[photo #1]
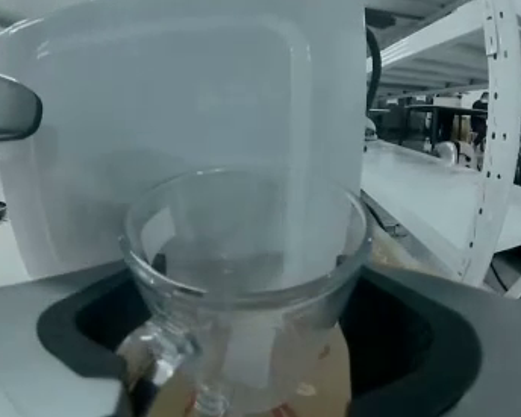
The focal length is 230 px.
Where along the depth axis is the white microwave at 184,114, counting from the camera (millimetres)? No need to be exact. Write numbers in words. One hundred twenty-one millimetres
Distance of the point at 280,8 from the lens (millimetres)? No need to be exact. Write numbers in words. Ninety-three millimetres
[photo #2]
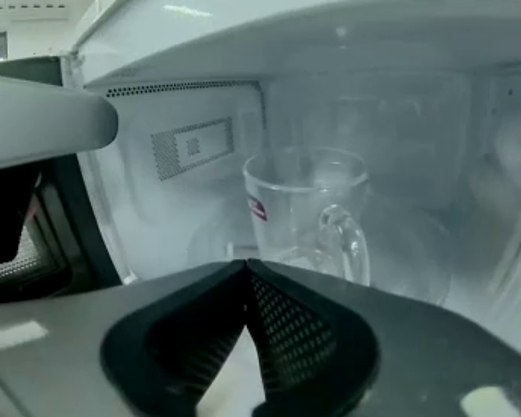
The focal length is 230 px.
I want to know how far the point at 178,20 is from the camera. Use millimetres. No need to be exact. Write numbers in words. Fifty-seven millimetres
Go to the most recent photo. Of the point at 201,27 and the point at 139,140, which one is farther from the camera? The point at 139,140
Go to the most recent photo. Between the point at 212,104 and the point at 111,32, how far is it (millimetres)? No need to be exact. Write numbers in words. One hundred ninety-three millimetres
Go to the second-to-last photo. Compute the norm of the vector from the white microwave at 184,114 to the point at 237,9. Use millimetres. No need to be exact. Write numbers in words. Sixty-eight millimetres
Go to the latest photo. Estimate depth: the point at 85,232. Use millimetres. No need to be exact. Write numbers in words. One hundred eighty-three millimetres
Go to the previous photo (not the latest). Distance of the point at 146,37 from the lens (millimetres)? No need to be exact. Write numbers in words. One hundred millimetres
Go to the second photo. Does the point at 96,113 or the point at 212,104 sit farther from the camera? The point at 212,104
